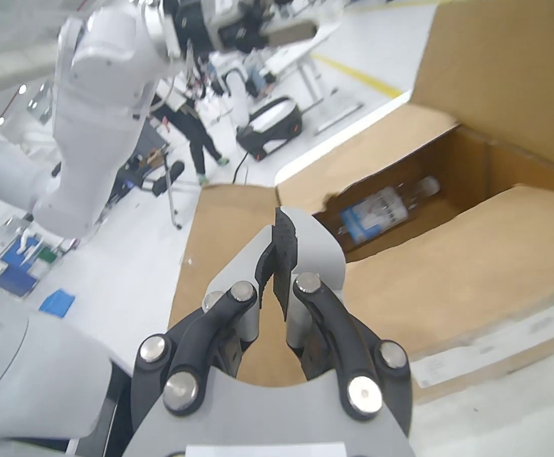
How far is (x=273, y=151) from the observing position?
8.013ft

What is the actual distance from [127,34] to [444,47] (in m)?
0.364

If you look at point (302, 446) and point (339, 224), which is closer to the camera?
point (302, 446)

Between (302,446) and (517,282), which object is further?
(517,282)

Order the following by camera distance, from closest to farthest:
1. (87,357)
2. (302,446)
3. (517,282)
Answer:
(302,446)
(517,282)
(87,357)

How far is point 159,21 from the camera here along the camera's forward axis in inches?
9.57

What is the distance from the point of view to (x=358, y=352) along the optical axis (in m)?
0.063

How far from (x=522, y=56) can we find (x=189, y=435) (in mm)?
340

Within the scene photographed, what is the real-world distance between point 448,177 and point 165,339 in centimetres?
40.0

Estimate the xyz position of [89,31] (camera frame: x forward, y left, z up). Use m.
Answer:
(0.244, 0.205, 0.215)

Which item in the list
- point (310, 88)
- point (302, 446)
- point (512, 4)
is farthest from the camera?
point (310, 88)

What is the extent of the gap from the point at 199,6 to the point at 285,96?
7.539 ft

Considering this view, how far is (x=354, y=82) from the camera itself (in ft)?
7.969

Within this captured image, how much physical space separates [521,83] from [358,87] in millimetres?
2511

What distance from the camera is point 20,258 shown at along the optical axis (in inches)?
155.33

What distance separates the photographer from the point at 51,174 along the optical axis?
17.77 inches

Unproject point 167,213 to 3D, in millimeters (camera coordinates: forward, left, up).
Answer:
(3073, 1412, 192)

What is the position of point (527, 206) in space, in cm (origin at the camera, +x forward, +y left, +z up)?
(18.3, -20.5, 1.8)

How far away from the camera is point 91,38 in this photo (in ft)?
0.795

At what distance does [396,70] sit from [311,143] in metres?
1.039

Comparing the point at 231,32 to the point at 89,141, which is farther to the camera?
the point at 89,141

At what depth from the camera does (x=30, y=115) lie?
4.054 metres

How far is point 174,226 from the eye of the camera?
271.0 cm
